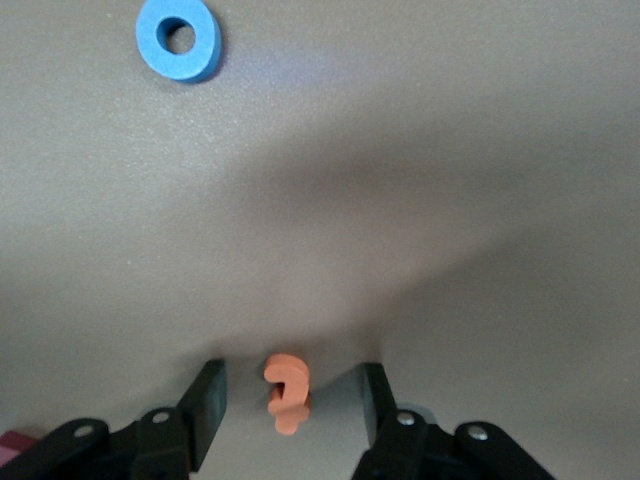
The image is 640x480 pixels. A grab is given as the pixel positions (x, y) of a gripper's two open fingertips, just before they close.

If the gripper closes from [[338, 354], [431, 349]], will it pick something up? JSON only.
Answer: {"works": false, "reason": "misses"}

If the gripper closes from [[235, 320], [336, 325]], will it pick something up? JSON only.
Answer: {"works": false, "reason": "misses"}

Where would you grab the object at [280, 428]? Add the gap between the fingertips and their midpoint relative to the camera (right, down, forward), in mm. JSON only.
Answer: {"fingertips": [[241, 392], [337, 391]], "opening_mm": 38, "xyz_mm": [-13, 59, 152]}

